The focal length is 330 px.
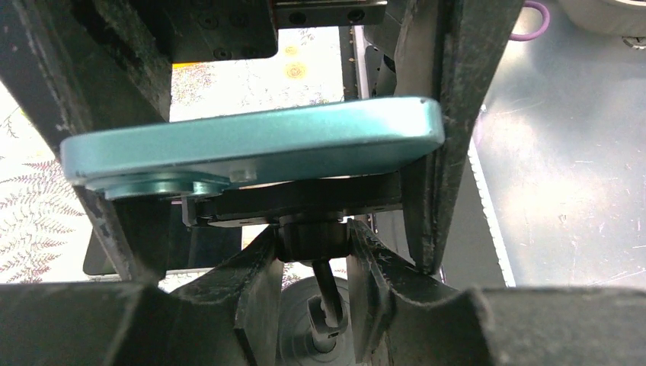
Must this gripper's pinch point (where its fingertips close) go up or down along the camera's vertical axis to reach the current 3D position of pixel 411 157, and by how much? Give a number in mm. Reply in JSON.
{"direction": "up", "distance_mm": 25}

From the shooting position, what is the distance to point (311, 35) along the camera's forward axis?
1.594 feet

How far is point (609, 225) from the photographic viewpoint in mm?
344

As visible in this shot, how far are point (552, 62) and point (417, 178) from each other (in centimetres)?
52.1

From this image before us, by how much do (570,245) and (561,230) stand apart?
0.016 metres

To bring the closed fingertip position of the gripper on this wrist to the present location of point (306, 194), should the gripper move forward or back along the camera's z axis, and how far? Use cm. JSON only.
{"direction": "back", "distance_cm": 4.3}

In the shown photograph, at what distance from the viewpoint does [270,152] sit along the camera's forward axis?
0.060 m

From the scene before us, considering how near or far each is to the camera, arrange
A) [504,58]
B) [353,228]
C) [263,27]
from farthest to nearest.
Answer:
[504,58], [353,228], [263,27]

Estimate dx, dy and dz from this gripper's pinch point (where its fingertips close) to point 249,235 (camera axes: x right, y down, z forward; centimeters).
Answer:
(-7.3, 3.0, 17.8)

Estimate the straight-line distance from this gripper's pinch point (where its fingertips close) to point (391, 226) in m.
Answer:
0.203

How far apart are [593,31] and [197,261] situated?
636 mm

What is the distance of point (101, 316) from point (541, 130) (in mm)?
481

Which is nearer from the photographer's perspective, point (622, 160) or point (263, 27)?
point (263, 27)

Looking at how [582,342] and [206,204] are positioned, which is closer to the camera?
[582,342]

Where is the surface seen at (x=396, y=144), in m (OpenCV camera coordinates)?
(0.013, -0.008, 0.062)

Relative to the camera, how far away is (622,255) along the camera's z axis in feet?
1.076

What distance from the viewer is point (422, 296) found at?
0.033 meters

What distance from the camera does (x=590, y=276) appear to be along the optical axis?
0.317m

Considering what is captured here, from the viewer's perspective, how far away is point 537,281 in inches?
12.32

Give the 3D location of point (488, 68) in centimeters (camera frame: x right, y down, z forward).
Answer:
(3.2, -2.3, 6.4)

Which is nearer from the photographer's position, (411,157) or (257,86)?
(411,157)

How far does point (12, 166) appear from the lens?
14.24 inches

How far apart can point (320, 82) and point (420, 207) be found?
38.7cm

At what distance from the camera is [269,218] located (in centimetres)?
11.7

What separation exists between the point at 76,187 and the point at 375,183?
7.9 cm

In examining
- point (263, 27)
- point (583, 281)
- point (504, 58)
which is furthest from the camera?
point (504, 58)

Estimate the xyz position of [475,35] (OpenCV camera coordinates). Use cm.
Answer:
(2.9, -2.9, 6.1)
